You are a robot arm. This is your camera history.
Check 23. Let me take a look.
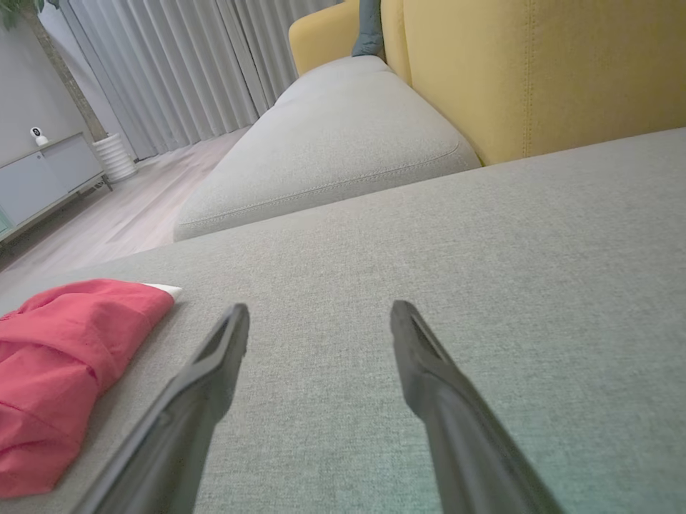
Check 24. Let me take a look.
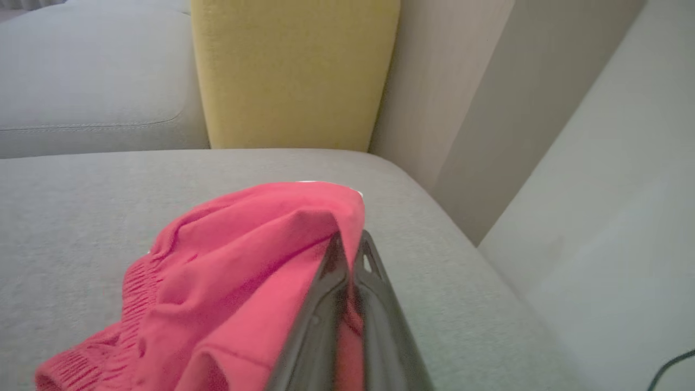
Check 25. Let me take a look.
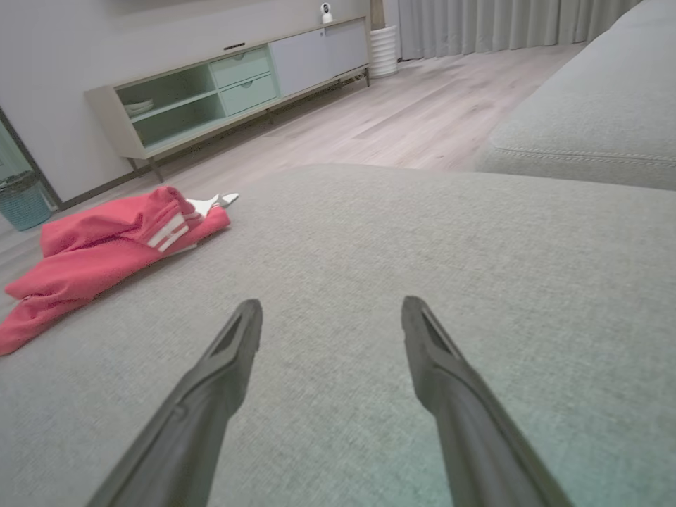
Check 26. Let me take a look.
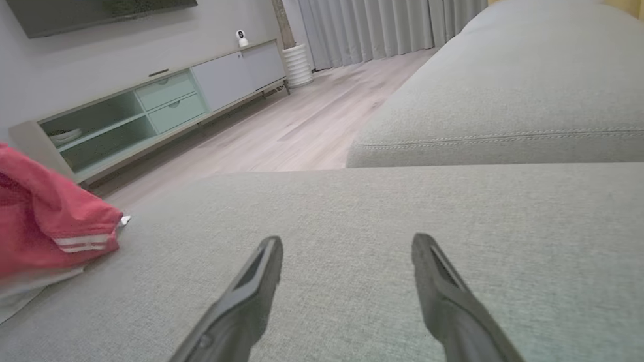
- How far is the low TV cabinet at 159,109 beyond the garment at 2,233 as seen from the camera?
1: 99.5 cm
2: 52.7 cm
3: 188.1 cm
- 3
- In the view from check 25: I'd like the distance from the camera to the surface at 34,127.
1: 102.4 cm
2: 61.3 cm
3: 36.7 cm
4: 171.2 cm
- 4
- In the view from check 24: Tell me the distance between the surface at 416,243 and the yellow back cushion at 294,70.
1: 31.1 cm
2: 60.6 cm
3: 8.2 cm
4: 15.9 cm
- 1
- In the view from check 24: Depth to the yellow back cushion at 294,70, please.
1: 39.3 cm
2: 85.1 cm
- 1
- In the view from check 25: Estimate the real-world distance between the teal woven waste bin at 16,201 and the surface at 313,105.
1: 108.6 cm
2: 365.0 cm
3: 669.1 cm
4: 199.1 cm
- 4
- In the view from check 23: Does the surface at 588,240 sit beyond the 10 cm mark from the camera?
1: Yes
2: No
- 1
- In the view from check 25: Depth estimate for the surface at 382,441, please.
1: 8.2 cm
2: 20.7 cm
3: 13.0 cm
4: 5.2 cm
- 3
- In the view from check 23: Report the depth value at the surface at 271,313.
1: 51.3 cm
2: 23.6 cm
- 2
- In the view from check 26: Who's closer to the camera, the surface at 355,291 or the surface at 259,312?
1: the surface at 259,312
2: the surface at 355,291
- 1
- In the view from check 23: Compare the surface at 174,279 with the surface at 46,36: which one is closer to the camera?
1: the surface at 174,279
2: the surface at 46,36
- 1
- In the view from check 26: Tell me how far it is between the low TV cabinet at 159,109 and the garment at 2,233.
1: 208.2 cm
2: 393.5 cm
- 1
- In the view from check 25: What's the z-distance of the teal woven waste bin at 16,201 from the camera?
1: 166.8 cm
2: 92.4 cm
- 1
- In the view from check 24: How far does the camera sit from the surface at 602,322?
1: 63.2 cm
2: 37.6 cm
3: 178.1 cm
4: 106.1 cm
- 2
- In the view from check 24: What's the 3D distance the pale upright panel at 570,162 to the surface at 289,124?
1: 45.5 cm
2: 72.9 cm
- 1
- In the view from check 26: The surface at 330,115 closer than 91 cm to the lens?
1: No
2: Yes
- 1
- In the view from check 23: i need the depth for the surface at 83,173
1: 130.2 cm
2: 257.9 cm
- 2
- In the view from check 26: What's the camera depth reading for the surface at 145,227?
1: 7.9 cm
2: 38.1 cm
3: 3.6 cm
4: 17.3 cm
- 2
